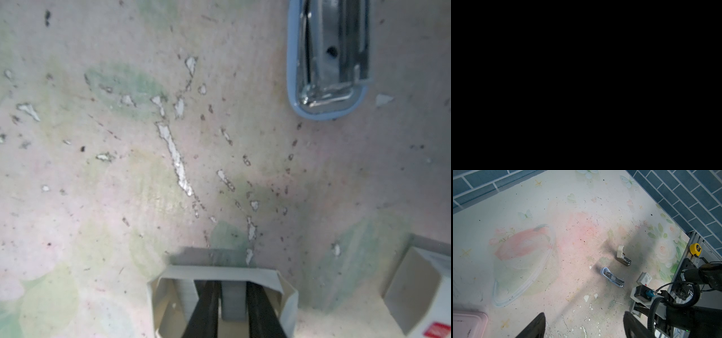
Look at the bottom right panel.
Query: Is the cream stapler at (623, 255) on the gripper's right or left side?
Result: right
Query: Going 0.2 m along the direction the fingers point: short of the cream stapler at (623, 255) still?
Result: Yes
